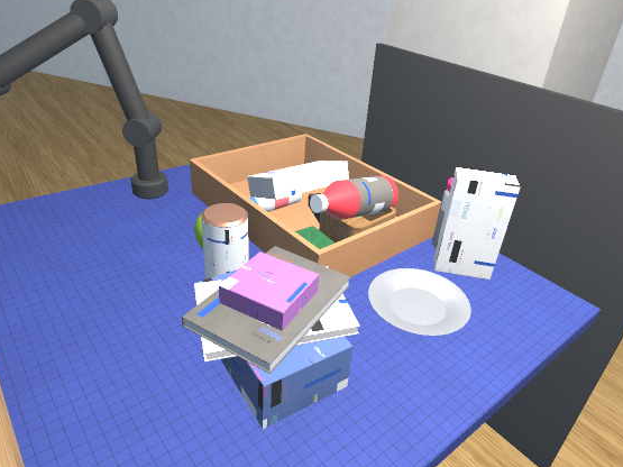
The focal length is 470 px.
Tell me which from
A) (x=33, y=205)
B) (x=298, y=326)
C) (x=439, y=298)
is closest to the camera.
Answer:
(x=298, y=326)

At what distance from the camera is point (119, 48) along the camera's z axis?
0.819 metres

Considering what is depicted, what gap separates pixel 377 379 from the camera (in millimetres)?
589

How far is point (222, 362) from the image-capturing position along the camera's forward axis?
59.6 centimetres

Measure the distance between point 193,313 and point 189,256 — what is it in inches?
10.72

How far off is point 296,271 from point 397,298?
0.226 metres

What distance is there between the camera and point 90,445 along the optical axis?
1.632 feet

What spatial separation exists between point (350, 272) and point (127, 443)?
1.304 feet

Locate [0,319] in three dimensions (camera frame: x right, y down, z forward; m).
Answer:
(-0.415, 0.115, 0.642)

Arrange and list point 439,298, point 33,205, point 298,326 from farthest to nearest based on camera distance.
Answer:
point 33,205 → point 439,298 → point 298,326

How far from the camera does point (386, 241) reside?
0.789 metres

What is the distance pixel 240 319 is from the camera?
0.527 meters

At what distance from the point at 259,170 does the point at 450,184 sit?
44.7 centimetres

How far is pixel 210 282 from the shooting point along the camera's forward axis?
0.602 meters

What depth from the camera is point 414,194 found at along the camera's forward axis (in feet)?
2.908

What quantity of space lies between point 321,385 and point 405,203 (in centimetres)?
47.0

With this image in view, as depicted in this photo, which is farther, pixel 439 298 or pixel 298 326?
pixel 439 298

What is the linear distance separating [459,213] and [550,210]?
1.400ft

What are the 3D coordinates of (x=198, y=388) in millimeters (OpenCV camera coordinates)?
(-135, 185, 564)

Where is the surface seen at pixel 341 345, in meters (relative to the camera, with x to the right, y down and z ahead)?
(0.035, 0.129, 0.539)

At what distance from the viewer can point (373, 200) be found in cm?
81.3
